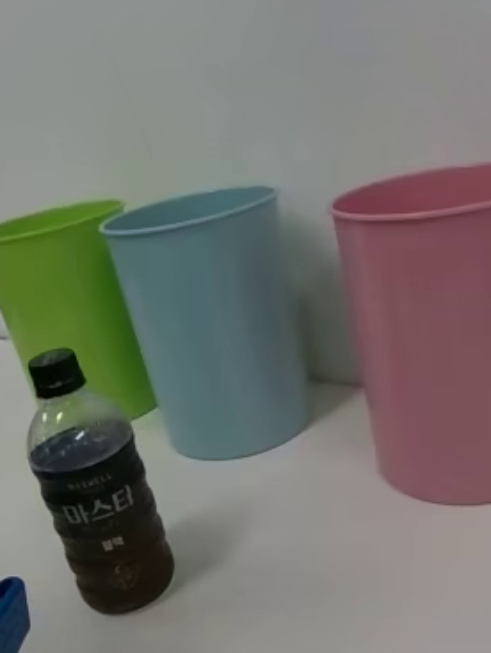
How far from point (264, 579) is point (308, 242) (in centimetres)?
35.5

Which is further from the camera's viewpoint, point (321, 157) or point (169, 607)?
point (321, 157)

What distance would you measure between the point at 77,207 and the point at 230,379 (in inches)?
13.09

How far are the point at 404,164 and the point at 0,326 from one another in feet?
2.564

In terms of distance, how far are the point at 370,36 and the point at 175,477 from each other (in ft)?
1.356

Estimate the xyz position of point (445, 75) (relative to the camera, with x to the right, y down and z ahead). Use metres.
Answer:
(0.159, -0.198, 0.566)

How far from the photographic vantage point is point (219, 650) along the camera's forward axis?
16.47 inches

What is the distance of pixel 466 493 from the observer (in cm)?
49.8

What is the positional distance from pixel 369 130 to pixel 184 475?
13.71 inches

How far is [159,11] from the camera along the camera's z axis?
2.354 feet

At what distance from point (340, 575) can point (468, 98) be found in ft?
1.245

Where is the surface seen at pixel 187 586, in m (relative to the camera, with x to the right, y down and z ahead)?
(-0.041, 0.184, 0.484)

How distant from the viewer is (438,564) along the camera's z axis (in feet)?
1.473

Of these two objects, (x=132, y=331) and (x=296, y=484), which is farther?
(x=132, y=331)

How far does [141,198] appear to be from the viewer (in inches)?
33.02

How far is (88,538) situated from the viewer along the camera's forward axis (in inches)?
17.48

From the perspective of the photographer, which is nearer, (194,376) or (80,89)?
(194,376)

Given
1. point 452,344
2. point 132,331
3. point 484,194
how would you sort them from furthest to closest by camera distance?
point 132,331, point 484,194, point 452,344

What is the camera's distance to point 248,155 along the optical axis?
28.23 inches

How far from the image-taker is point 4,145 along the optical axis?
964 millimetres

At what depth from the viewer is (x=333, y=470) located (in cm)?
59.0

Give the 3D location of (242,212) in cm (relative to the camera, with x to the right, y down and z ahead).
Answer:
(-0.1, -9.1, 58.3)

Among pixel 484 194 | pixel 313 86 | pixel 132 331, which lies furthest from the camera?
pixel 132 331
